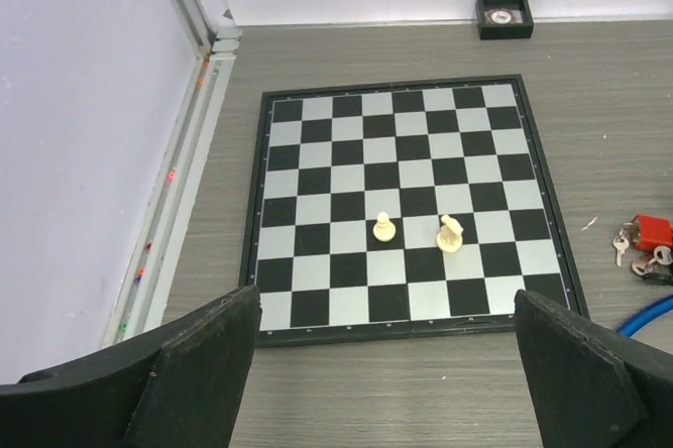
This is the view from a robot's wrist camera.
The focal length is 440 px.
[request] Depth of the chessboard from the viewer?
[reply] Maybe 0.477m.
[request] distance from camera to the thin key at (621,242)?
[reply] 0.438m or so.
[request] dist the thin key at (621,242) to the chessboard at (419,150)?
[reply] I get 0.228m.
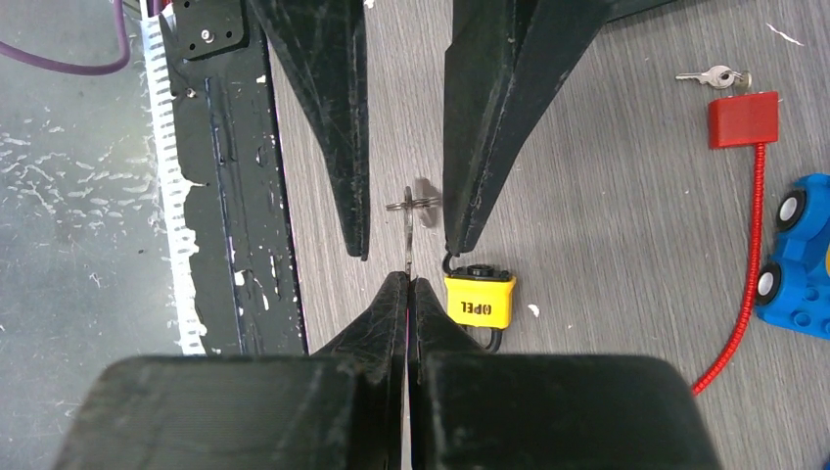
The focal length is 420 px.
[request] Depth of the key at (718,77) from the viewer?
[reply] Maybe 0.279m.
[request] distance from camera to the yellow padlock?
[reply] 0.295m or so.
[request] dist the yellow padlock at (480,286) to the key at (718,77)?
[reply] I get 0.212m.
